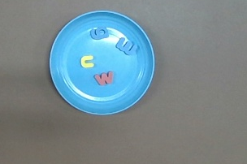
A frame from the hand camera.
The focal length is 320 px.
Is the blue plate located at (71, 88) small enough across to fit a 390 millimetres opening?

yep

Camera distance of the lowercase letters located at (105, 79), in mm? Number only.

613

